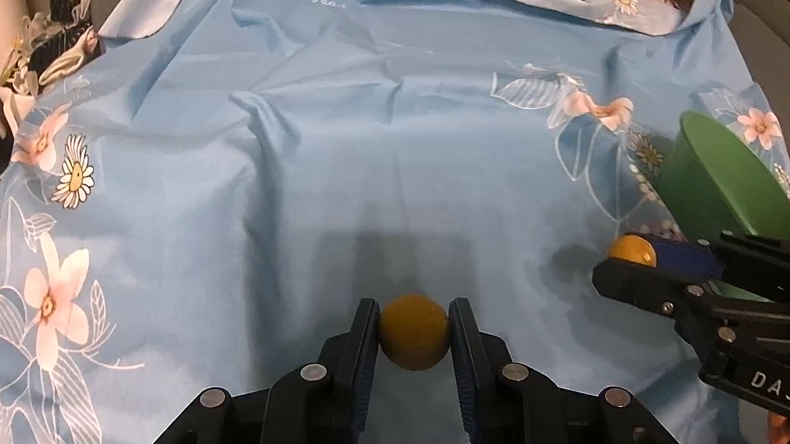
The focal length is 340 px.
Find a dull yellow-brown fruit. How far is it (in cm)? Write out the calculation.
Pixel: (413, 332)
Edge pixels: (414, 293), (414, 371)
Size in the image = 371 - 293 = 78 px
Real size ≈ 2.6 cm
Distance = focal length * real size / size in the image = 340 * 2.6 / 78 = 11.3 cm
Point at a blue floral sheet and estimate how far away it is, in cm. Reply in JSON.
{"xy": [307, 150], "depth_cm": 22.8}
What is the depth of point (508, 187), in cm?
24.1
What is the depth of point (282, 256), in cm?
17.8
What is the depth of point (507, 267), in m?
0.201
